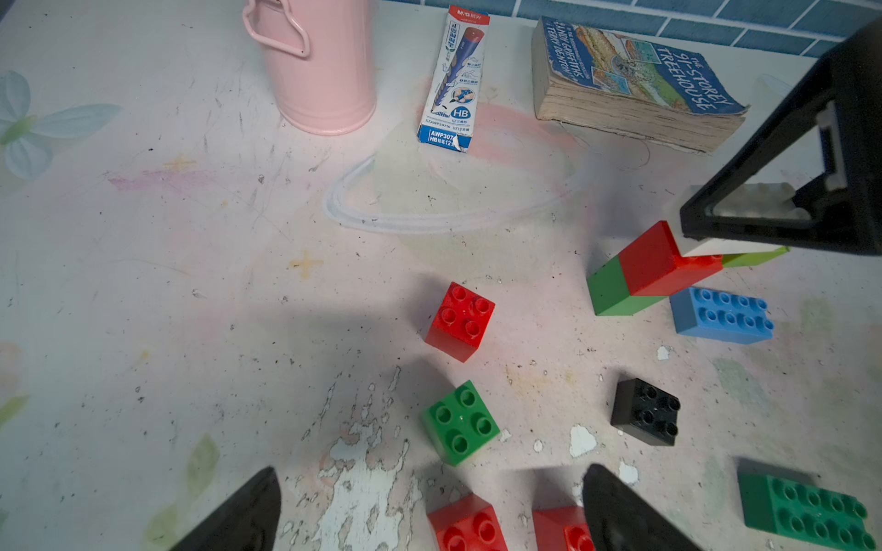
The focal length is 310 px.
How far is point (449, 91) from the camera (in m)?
0.303
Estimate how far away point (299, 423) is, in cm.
19.8
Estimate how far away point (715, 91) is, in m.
0.323
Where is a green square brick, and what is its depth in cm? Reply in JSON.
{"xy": [613, 301], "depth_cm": 23.1}
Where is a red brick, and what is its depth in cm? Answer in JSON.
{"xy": [659, 272], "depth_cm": 19.2}
